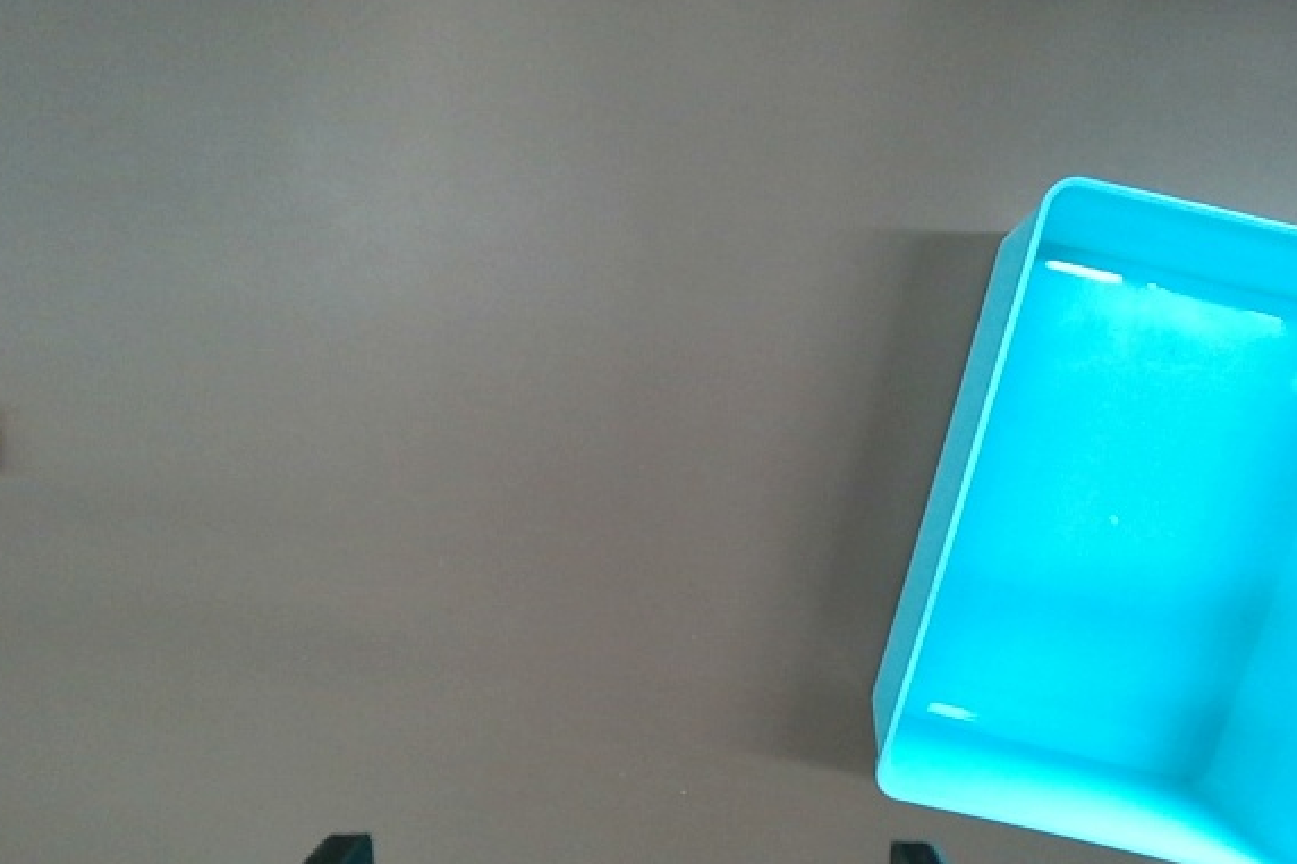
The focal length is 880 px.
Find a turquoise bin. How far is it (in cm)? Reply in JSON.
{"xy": [1148, 651], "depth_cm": 54.7}
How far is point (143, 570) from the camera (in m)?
0.574
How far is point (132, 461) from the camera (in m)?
0.560
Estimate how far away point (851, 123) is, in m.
0.496
